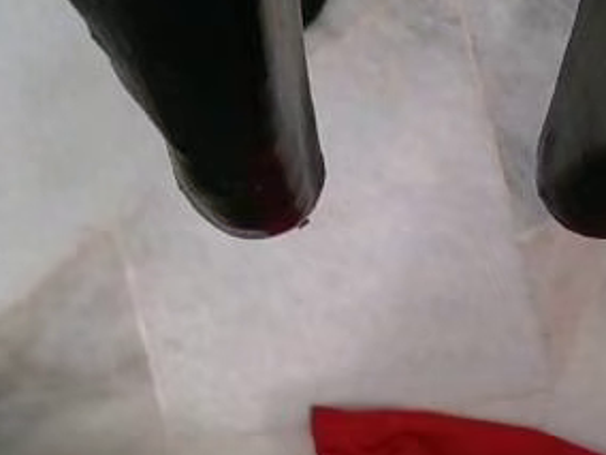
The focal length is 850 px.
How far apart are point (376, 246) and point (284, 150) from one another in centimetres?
55.4

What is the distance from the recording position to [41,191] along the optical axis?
0.63 meters

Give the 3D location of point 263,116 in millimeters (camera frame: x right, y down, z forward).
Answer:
(-3, -9, 75)

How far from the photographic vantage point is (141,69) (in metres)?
0.07

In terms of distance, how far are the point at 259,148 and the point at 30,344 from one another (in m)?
0.59

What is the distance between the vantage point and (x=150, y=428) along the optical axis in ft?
2.10

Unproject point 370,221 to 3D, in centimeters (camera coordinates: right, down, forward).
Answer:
(5.1, -0.4, 63.3)

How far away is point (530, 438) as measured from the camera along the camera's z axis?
0.63 metres

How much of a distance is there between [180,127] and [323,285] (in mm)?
564

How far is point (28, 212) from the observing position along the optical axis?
0.63 meters

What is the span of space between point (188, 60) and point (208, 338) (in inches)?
22.87

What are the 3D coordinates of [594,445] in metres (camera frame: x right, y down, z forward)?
(0.233, 0.175, 0.649)

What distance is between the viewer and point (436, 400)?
0.64m

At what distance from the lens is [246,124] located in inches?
2.93

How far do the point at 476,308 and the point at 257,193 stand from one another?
571mm

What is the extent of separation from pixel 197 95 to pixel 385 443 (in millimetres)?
571

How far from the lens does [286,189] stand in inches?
3.58

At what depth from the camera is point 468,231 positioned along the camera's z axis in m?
0.64

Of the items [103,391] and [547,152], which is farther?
[103,391]
